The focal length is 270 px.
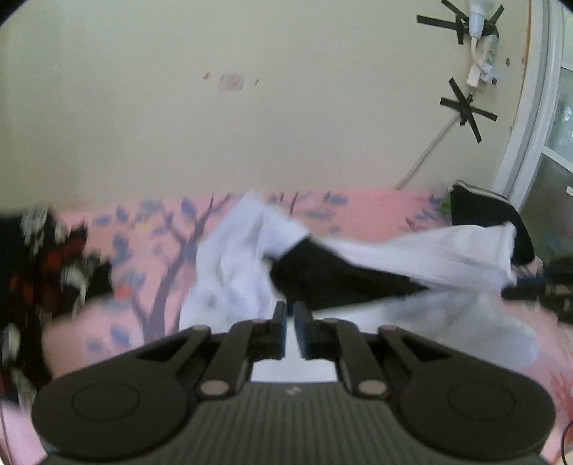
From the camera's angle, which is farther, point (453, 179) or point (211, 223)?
point (453, 179)

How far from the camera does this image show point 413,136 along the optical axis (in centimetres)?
48.0

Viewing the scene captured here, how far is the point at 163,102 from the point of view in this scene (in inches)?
12.99

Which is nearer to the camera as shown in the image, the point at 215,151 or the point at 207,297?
the point at 207,297

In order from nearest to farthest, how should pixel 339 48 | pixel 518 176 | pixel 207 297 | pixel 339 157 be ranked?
pixel 207 297
pixel 339 48
pixel 339 157
pixel 518 176

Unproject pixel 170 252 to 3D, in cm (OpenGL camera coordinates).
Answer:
(-16.2, -0.8, -33.0)

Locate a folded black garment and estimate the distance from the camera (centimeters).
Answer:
[484,211], 46.7 centimeters

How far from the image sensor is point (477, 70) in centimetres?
36.4

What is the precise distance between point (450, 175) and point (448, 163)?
0.132ft

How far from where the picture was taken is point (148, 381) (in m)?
0.063

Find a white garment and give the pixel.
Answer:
(233, 265)

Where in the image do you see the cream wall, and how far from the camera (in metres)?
(251, 107), 0.378 metres

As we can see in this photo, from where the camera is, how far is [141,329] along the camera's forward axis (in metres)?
0.225

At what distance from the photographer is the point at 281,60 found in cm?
33.9

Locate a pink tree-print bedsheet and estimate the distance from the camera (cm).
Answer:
[143,258], 31.2 cm

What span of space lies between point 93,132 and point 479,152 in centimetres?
84.9

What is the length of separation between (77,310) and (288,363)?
23.7 centimetres

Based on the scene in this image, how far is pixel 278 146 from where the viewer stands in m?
0.432

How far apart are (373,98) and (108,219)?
1.665ft

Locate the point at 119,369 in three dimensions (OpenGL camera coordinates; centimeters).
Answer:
(-5.5, -3.9, -6.5)

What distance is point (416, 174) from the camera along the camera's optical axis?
0.543 m
